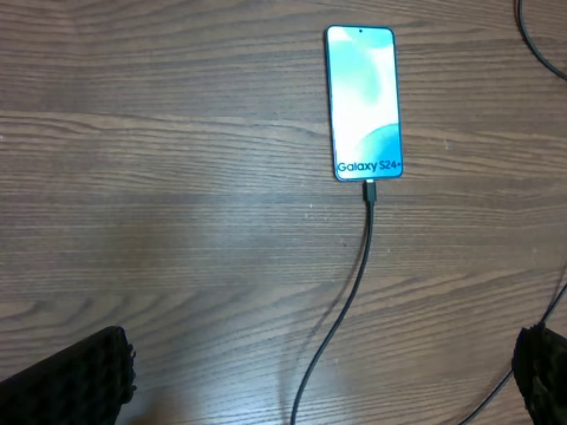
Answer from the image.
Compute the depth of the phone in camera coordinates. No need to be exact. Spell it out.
thirty-nine centimetres
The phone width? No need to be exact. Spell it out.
seven centimetres
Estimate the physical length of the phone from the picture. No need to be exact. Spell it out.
sixteen centimetres
